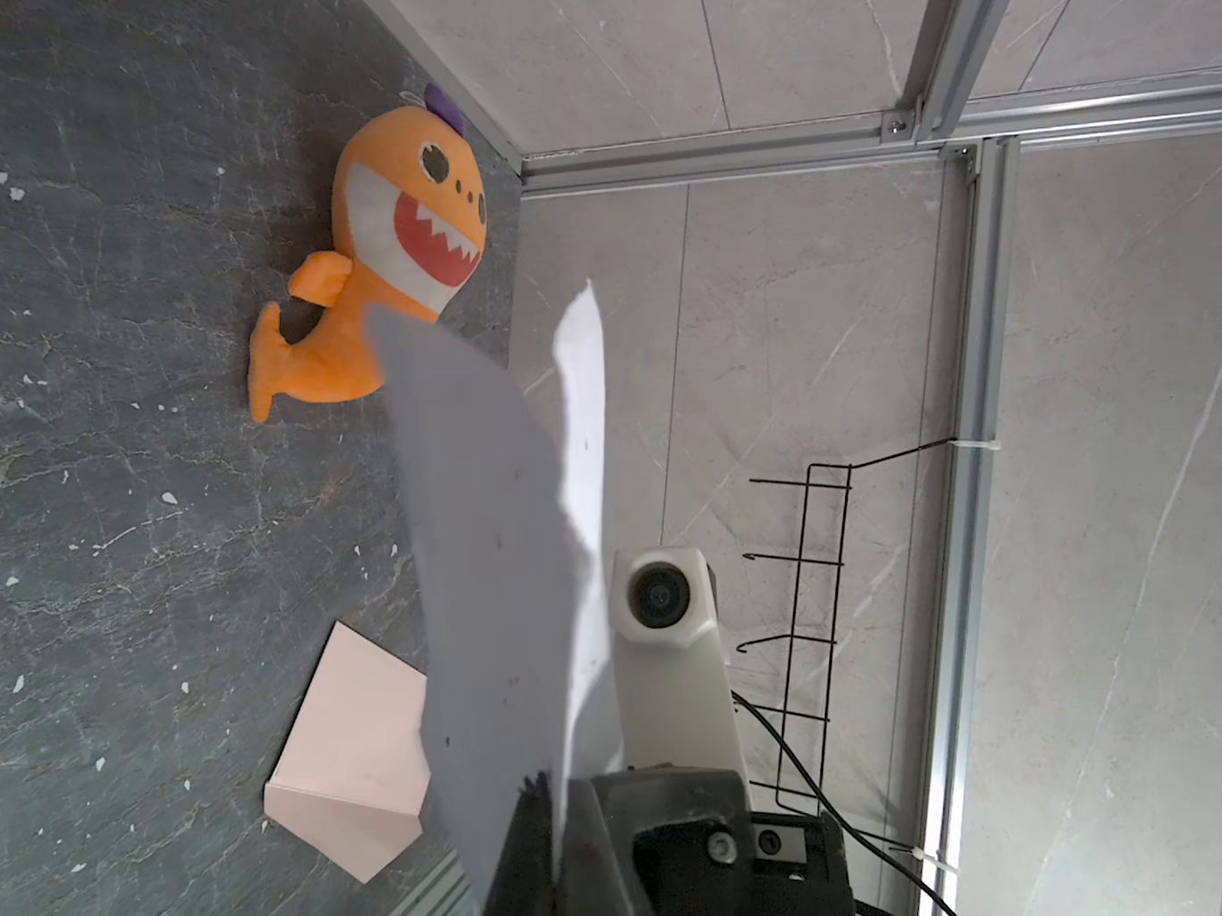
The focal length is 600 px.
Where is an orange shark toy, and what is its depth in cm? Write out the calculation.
Position in the image: (411, 186)
Edge pixels: (312, 402), (459, 112)
Size in pixels = √((459 - 312)² + (402 - 112)²) = 325 px
Actual size ≈ 21.8 cm
Depth = focal length × actual size / size in pixels = 600 × 21.8 / 325 = 40.2 cm
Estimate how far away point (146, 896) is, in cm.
33.6
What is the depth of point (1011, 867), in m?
0.565
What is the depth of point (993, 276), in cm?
55.7
